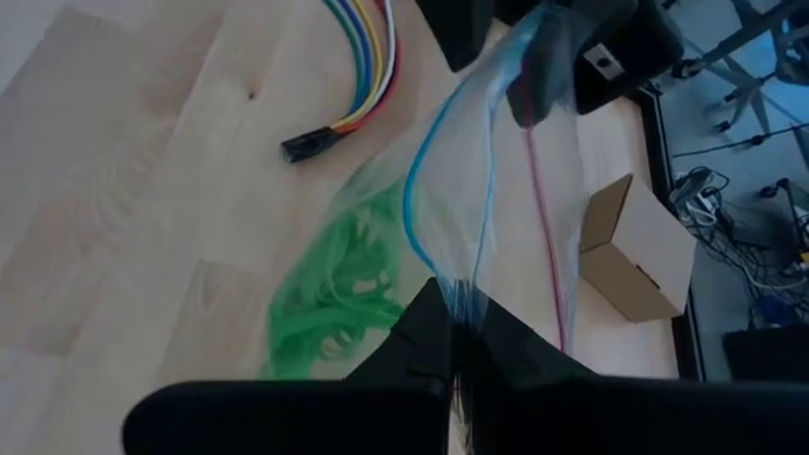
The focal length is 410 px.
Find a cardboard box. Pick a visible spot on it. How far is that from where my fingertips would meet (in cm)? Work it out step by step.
Where the fingertips would meet: pixel (448, 300), depth ≈ 10.9 cm
Cardboard box: pixel (638, 245), depth ≈ 38.1 cm
Ahead = object depth − fingertip depth = 38.1 − 10.9 = 27.2 cm
Right of the fingertips ≈ 20.4 cm
Down from the fingertips ≈ -0.4 cm
Straight-line distance = √(ahead² + right² + down²) = √(27.2² + 20.4² + (-0.4)²) = 34.0 cm
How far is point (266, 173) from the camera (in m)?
0.293
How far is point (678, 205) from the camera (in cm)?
49.0
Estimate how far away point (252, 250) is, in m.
0.271
